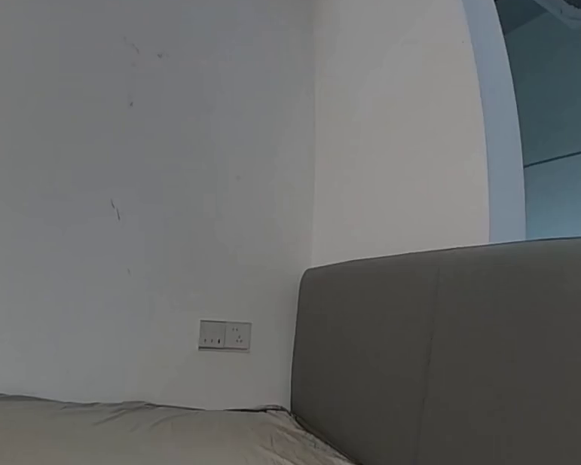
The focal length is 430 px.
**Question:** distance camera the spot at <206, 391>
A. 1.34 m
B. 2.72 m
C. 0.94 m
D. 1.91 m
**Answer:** A

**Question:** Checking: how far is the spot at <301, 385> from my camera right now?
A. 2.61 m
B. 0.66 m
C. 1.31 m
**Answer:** C

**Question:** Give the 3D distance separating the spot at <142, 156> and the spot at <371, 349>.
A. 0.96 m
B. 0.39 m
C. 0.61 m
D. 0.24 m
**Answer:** A

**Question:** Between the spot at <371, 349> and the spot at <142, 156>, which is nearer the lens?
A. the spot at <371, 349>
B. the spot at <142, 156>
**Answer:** A

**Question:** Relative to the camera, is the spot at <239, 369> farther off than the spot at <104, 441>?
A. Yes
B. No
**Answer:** A

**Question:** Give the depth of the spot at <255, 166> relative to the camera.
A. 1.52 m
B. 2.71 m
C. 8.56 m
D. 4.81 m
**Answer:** A

